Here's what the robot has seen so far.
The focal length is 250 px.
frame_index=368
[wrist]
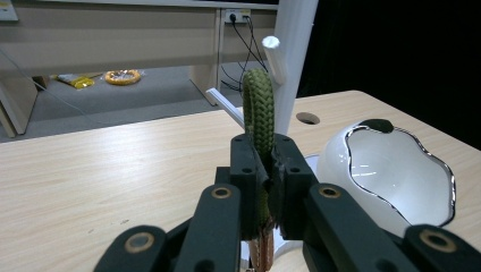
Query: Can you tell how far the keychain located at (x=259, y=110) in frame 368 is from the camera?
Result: 9.5 centimetres.
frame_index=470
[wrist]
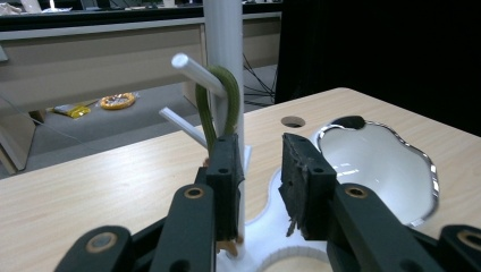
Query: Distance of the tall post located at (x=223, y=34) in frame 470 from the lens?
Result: 12.7 centimetres.
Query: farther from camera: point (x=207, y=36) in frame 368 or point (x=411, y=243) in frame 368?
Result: Point (x=207, y=36) in frame 368.
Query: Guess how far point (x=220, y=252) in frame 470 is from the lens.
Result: 24.4 centimetres.
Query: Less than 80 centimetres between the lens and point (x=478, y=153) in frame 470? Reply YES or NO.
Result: YES.
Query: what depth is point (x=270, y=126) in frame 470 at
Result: 48.3 centimetres.
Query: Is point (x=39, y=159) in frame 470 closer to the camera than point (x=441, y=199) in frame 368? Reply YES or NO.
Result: NO.
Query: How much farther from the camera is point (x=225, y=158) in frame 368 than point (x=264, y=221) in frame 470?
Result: 9.9 centimetres.
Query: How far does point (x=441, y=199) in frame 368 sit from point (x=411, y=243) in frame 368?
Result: 26.1 centimetres.
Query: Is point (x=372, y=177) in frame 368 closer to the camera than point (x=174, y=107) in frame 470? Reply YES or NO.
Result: YES.
